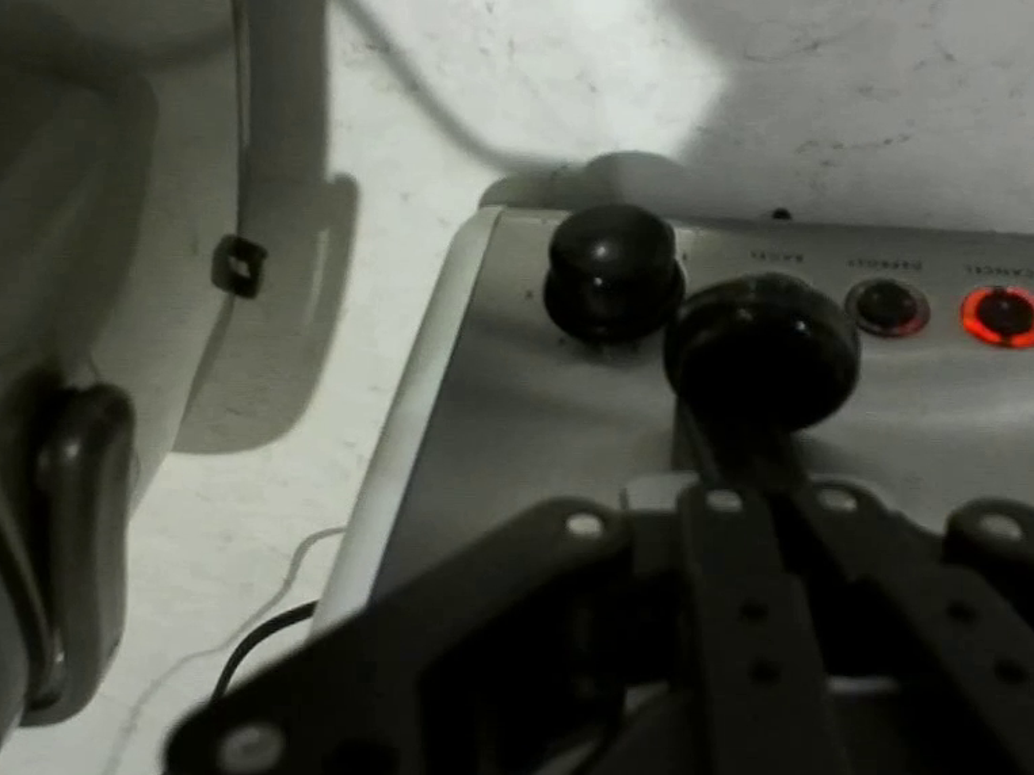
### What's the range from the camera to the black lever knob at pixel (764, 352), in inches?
6.5 inches.

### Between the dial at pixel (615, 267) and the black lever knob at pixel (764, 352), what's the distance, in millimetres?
44 millimetres.

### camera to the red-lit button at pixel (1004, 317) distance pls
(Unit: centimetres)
19.5 centimetres.

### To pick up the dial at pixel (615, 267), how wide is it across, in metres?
0.028 metres.

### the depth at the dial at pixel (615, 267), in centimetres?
19.8 centimetres.

